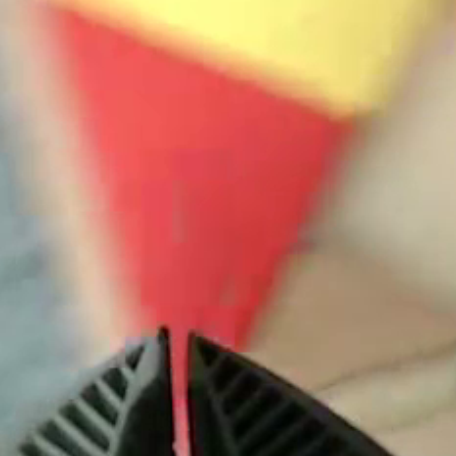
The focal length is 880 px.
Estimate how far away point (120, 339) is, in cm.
16.3
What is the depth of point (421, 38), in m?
0.156
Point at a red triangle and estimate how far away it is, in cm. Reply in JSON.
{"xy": [212, 163], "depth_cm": 16.0}
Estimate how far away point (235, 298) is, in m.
0.158
